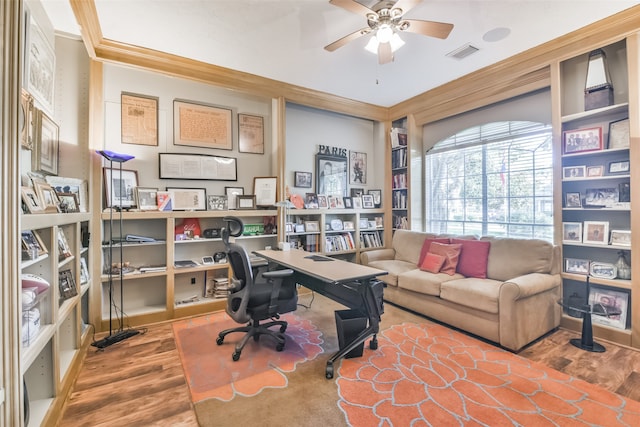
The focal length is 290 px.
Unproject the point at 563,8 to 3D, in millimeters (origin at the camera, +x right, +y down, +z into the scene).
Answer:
(2007, -1690, 2422)

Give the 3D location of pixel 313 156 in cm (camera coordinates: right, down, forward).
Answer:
(-10, -88, 453)

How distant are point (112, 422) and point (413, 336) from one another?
2351mm

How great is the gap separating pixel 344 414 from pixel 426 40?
3193mm

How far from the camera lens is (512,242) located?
3141 millimetres

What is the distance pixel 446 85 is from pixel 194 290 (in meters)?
4.15

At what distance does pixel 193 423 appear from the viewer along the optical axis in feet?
5.54

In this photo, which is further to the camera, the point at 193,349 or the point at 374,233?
the point at 374,233

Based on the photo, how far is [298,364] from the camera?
2295 mm

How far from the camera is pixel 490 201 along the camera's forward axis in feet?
12.6

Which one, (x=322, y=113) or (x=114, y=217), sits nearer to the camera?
(x=114, y=217)

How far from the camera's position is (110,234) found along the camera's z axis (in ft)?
9.18

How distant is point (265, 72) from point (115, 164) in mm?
1942

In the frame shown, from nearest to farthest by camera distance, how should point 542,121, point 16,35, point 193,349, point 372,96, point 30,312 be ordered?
point 16,35, point 30,312, point 193,349, point 542,121, point 372,96

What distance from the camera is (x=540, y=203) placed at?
337 cm

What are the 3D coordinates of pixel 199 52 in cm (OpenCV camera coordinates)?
(-126, -168, 306)

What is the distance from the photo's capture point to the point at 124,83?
3100 mm

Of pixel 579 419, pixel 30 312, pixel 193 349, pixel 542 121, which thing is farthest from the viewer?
pixel 542 121

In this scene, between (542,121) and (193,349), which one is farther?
(542,121)

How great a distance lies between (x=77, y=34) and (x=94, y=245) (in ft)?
6.32

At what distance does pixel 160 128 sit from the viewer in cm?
331

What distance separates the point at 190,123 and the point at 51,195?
72.1 inches

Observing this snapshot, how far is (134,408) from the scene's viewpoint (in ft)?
5.95
